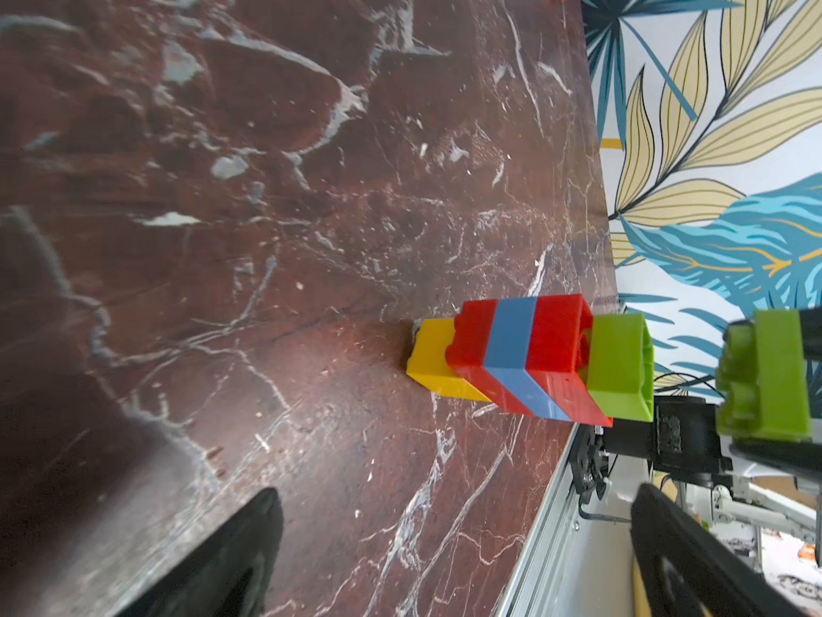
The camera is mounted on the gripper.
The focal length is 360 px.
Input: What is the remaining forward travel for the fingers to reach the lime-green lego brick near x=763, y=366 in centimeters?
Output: Something like 1.6 cm.
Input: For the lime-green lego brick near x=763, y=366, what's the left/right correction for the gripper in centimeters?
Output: Approximately 8.3 cm to the right.
